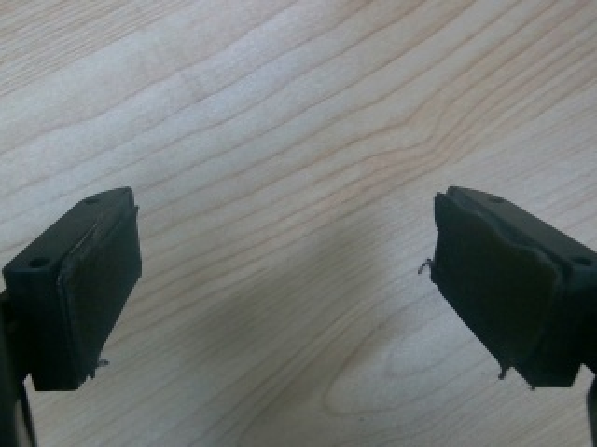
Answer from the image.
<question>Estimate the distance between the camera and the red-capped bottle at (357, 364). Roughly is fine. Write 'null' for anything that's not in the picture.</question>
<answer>null</answer>
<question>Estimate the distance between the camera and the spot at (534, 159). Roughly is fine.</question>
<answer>14 cm.</answer>
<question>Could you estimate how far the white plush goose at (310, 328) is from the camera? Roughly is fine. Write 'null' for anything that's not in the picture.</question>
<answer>null</answer>
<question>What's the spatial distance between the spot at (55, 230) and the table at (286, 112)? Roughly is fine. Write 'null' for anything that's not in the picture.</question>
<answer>8 cm.</answer>
